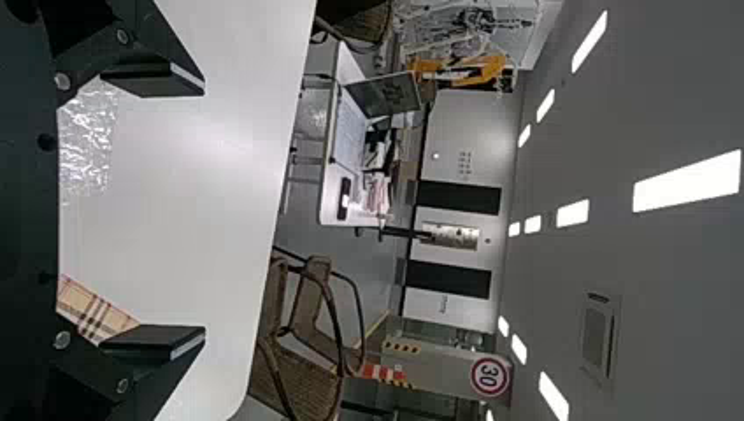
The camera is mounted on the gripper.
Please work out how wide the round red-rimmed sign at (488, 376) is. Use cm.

around 44.6 centimeters

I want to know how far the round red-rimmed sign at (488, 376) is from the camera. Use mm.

around 4449 millimeters

